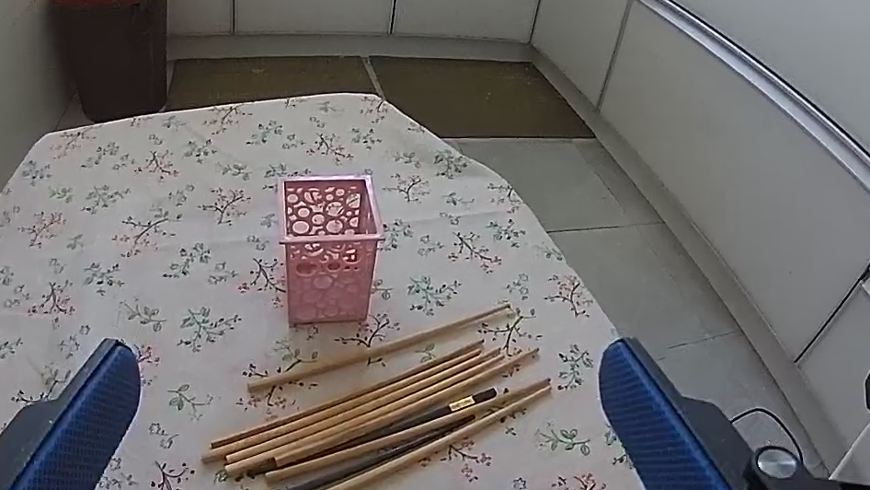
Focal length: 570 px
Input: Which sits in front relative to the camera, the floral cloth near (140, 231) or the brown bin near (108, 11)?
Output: The floral cloth is the nearer one.
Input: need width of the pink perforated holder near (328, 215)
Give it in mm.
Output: 67 mm, roughly.
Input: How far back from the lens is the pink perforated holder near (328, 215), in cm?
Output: It's roughly 46.2 cm from the lens.
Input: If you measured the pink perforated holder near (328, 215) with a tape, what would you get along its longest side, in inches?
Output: My estimate is 4.6 in.
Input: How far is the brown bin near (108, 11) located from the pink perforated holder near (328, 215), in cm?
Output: approx 78.2 cm
